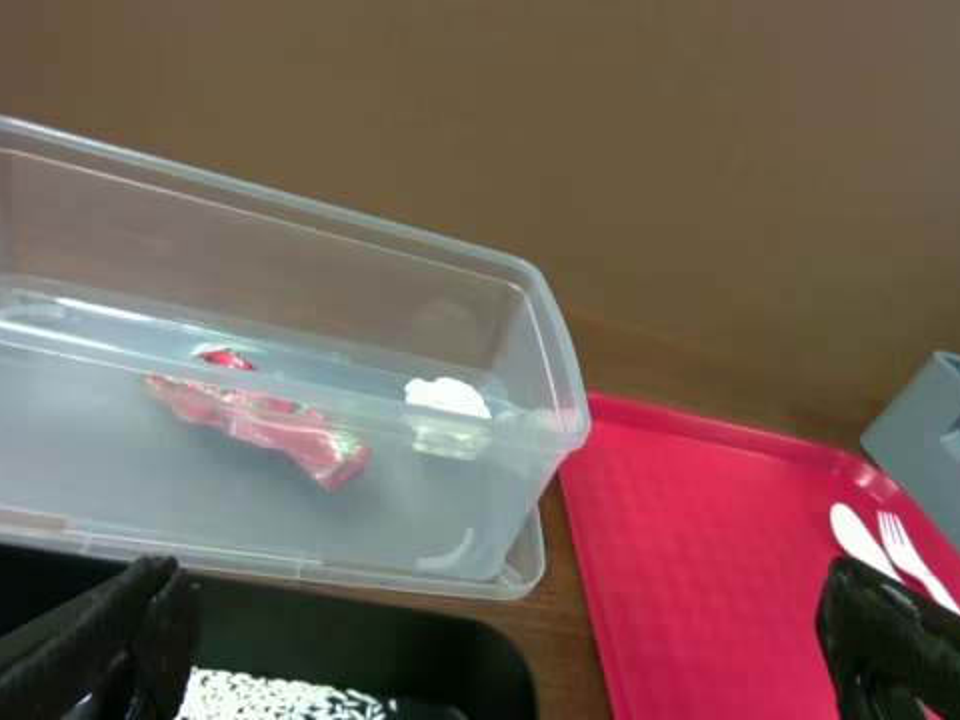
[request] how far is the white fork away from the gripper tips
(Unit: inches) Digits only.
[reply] 17.6
